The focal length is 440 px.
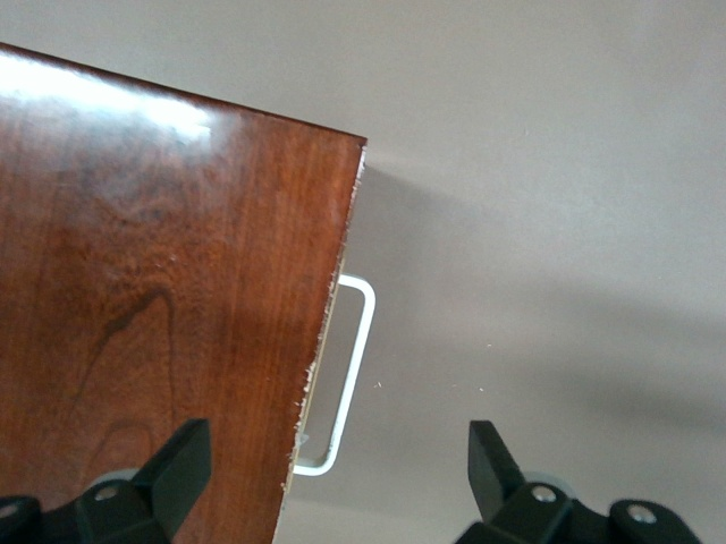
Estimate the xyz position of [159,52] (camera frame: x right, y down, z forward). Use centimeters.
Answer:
(-20.5, -22.2, 43.0)

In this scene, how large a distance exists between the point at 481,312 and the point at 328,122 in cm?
26.7

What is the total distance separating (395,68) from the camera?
44.5 centimetres

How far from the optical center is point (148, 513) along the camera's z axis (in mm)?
95

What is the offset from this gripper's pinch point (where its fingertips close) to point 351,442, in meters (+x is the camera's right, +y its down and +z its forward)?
(-0.008, 0.136, 0.361)

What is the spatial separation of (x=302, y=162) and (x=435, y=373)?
0.34 meters

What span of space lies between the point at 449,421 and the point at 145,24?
53.5 centimetres

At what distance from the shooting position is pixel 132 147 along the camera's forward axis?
246 mm

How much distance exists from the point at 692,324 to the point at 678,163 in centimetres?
19.1

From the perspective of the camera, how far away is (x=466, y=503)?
0.55 meters

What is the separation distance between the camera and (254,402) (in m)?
0.28

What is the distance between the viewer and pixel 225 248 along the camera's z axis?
25.9 cm

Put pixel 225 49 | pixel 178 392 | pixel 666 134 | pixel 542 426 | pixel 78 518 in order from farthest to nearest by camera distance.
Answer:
pixel 542 426, pixel 666 134, pixel 225 49, pixel 178 392, pixel 78 518

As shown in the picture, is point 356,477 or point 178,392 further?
point 356,477

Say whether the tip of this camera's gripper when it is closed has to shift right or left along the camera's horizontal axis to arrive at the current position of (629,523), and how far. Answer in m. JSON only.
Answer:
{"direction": "right", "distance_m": 0.066}

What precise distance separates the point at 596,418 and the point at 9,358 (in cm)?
58.1

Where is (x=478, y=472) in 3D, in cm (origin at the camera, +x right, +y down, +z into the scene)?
(3.5, 6.1, 13.6)

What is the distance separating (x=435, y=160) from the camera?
46.6 cm

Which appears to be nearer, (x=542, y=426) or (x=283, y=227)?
(x=283, y=227)

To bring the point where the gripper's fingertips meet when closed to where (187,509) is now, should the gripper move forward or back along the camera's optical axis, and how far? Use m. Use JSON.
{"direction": "back", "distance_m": 0.033}

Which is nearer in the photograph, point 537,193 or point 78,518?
point 78,518

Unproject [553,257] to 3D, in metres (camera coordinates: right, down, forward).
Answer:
(0.210, -0.022, 0.494)

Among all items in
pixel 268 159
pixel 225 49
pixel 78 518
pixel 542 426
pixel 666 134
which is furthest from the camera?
pixel 542 426

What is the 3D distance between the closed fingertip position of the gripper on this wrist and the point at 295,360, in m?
0.12

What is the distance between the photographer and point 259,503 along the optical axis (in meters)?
0.29

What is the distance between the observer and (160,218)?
254mm

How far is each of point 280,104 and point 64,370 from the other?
308 mm
